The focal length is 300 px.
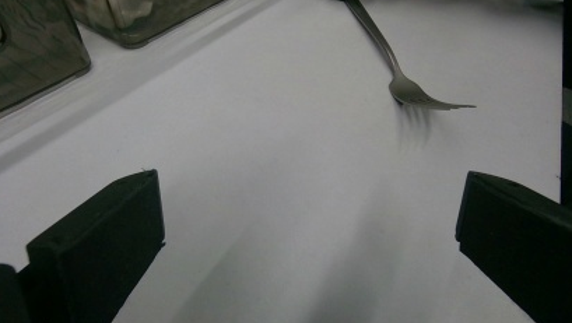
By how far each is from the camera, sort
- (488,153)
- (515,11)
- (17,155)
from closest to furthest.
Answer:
1. (17,155)
2. (488,153)
3. (515,11)

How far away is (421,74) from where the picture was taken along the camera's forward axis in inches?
8.76

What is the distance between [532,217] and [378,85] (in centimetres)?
15.8

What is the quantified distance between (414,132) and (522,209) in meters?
0.126

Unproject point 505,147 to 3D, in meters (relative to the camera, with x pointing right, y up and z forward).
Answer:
(0.135, 0.009, 0.186)

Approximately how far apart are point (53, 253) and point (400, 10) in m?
0.315

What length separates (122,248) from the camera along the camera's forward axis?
67mm

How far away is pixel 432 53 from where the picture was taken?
0.242 metres

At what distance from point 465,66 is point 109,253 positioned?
265 mm

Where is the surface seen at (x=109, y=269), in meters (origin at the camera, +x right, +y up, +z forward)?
(-0.037, -0.023, 0.063)

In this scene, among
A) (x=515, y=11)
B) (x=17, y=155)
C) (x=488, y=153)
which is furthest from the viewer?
(x=515, y=11)

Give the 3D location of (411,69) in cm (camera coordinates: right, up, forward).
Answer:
(9.3, 6.9, 22.5)

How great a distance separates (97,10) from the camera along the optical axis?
0.187m

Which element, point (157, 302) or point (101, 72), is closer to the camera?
point (157, 302)

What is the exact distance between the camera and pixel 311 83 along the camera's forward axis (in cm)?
20.1

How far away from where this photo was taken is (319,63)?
215 mm

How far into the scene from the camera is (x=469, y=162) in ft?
0.575

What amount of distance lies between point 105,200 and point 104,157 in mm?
94

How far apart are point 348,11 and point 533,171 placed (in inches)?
7.35

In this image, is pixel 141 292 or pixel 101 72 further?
pixel 101 72

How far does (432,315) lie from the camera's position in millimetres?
122

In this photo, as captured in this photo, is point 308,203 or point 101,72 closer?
point 308,203

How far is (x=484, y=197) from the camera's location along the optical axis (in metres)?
0.074
